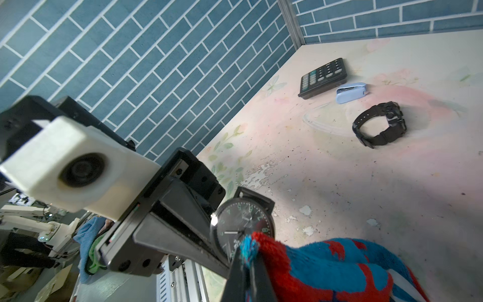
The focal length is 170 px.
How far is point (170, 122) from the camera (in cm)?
65.9
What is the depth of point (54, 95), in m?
0.492
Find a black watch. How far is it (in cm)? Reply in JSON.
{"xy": [388, 109], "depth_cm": 28.4}
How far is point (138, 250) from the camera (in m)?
0.128
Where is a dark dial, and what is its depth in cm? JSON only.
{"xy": [242, 217], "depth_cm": 10.5}
